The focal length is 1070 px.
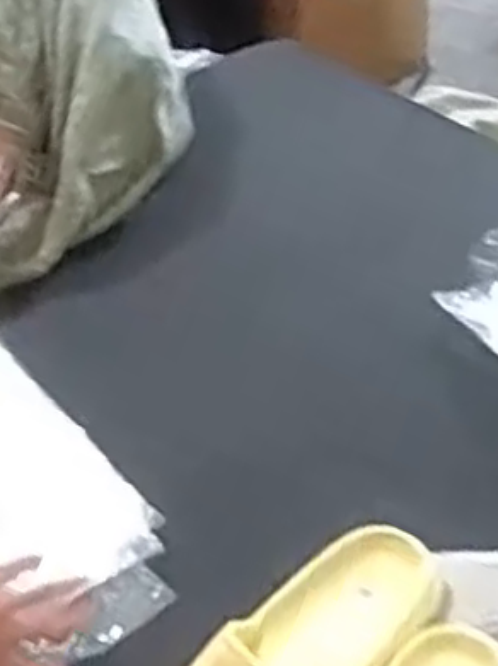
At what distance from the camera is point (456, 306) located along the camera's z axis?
1.07 metres

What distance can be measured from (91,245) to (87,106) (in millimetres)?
156

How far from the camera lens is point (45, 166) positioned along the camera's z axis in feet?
3.86

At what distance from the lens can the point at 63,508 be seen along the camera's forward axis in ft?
3.01

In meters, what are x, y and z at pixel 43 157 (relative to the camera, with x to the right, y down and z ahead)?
(-0.232, -0.196, 1.178)

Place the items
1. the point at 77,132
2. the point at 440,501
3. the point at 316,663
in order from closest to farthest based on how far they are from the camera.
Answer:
the point at 316,663
the point at 440,501
the point at 77,132

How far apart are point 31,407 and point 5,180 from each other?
0.32 m

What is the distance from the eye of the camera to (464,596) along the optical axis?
0.76 m

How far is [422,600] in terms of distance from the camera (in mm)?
764

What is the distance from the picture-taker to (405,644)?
74.3cm

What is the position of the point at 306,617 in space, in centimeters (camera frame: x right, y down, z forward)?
(3.6, 18.9, 76.6)

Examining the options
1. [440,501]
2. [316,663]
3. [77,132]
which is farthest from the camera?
[77,132]

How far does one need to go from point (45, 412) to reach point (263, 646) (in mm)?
323

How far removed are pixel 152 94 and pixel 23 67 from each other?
157 millimetres

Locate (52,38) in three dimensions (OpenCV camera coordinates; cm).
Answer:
(-23.1, -34.5, 121.0)

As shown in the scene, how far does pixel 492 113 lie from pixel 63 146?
1.06 m

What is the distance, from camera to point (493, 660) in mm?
688

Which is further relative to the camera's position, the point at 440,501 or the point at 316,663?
the point at 440,501

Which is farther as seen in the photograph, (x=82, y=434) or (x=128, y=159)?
(x=128, y=159)

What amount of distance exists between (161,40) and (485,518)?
75.6cm

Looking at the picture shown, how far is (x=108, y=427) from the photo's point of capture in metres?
0.97

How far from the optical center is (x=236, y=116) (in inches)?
57.89
